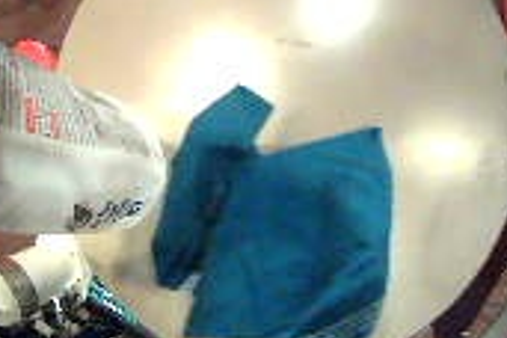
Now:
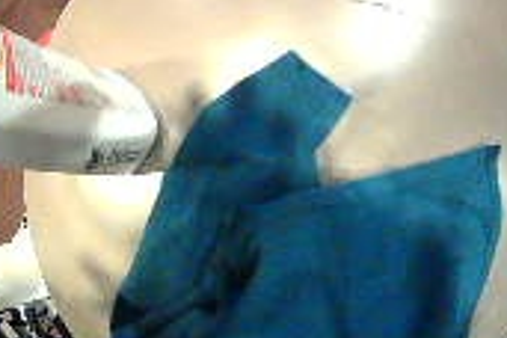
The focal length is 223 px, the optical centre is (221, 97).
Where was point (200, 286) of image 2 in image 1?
[203, 217]
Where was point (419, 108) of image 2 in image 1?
[318, 107]
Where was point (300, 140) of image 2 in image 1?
[246, 132]
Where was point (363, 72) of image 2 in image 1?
[282, 89]
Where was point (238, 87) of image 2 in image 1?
[210, 107]
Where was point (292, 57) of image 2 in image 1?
[239, 89]
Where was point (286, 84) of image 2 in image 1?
[236, 103]
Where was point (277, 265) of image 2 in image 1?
[238, 189]
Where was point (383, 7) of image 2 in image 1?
[298, 43]
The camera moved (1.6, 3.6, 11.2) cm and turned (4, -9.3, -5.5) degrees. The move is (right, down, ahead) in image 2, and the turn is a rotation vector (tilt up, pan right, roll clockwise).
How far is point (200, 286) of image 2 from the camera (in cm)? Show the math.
In image 1: (203, 217)
Lens distortion: too large to triangulate
Depth ≈ 10.4 cm
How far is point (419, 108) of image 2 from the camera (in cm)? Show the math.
In image 1: (318, 107)
Lens distortion: too large to triangulate
Depth ≈ 12.8 cm
